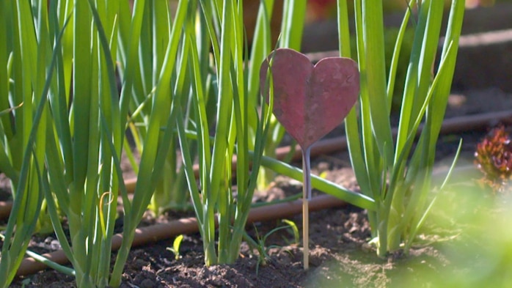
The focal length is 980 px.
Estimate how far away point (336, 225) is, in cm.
144.5
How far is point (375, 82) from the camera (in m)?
1.196
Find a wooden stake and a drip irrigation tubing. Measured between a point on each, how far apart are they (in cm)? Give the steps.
Wooden stake: at (305, 204), depth ≈ 117.6 cm
Drip irrigation tubing: at (189, 227), depth ≈ 137.0 cm
Gap across the image ≈ 15.8 cm
Depth gap = 137.0 - 117.6 = 19.4 cm
Distance = sqrt(gap across the image^2 + depth gap^2) = sqrt(15.8^2 + 19.4^2) = 25.0 cm
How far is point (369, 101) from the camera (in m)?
1.209
